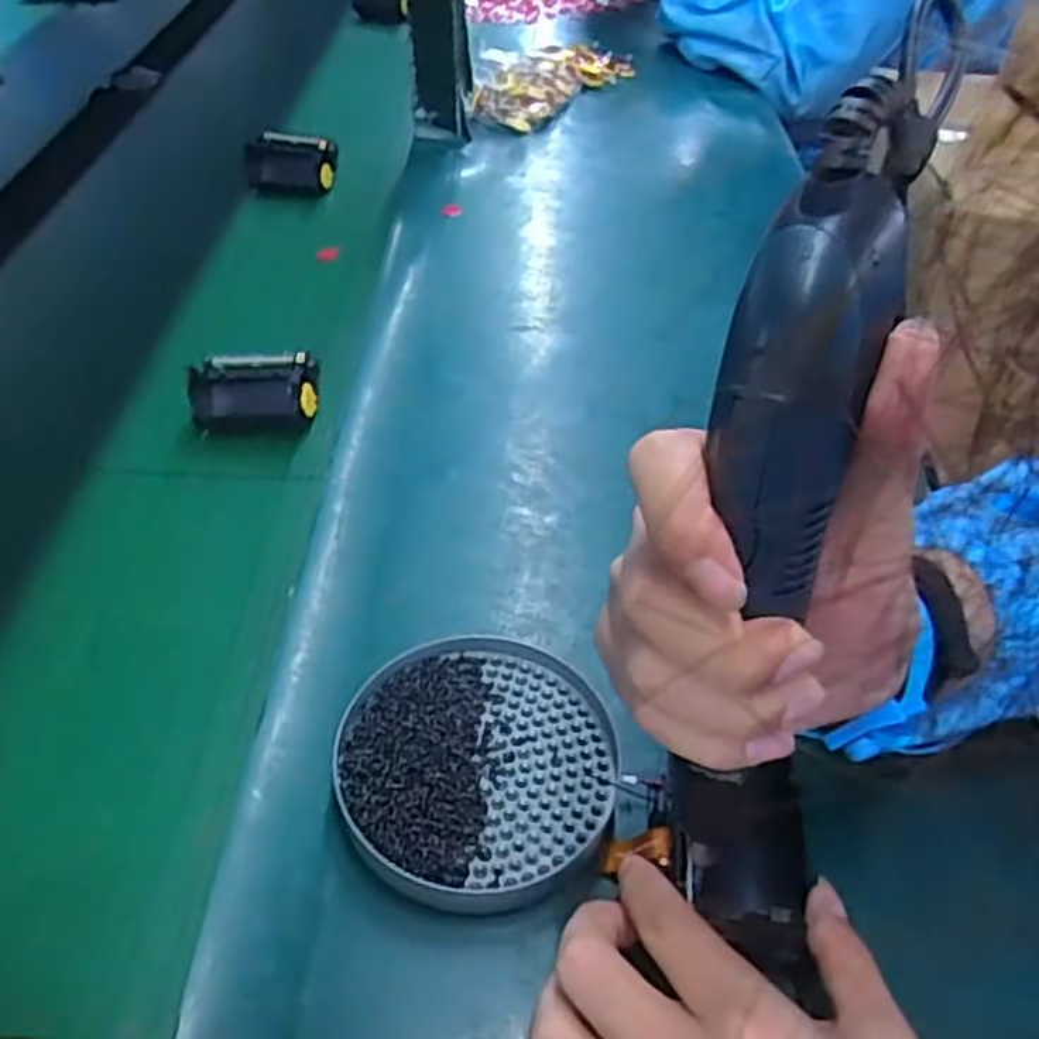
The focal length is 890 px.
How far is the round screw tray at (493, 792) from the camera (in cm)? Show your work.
Endpoints: (331, 775), (619, 775)
Real span: about 12.0 cm
Apparent span = 619 - 331 = 288 px
Depth = focal length * real span / apparent span = 890 * 12.0 / 288 = 37.1 cm
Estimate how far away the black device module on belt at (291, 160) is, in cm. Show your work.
Endpoints: (244, 159), (336, 170)
Real span: about 8.1 cm
Apparent span = sqrt((336 - 244)^2 + (170 - 159)^2) = 93 px
Depth = focal length * real span / apparent span = 890 * 8.1 / 93 = 77.5 cm
